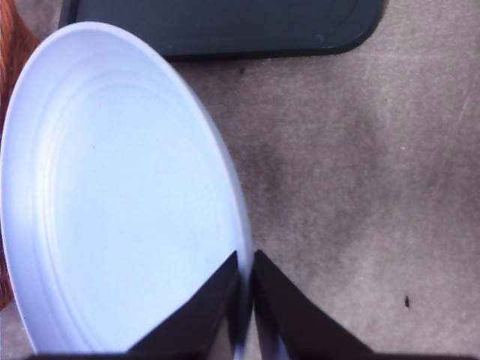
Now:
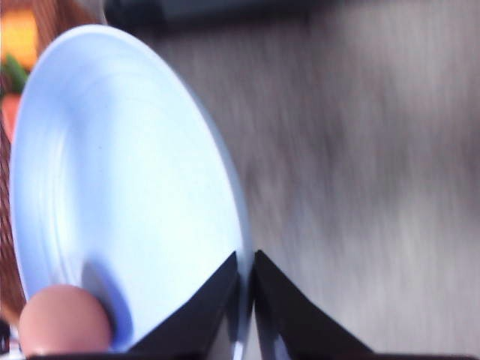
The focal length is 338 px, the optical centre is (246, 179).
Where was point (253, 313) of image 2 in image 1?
on the gripper
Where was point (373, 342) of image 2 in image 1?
hidden
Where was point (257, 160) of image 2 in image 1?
hidden
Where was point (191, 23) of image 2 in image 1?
hidden
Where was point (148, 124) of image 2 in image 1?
[99, 123]
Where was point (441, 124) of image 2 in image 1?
[338, 144]
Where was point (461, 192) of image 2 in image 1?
[352, 194]
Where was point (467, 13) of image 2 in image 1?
[355, 64]
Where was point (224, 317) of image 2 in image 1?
on the gripper
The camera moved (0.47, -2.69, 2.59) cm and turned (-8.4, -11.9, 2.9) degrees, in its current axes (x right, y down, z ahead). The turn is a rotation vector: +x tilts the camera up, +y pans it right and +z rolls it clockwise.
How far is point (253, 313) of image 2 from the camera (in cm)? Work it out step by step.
Same point in image 1: it moves with the camera, so can't triangulate
Depth: about 11.0 cm
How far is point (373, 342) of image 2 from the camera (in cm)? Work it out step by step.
Same point in image 1: hidden, so can't triangulate
Depth: about 16.9 cm
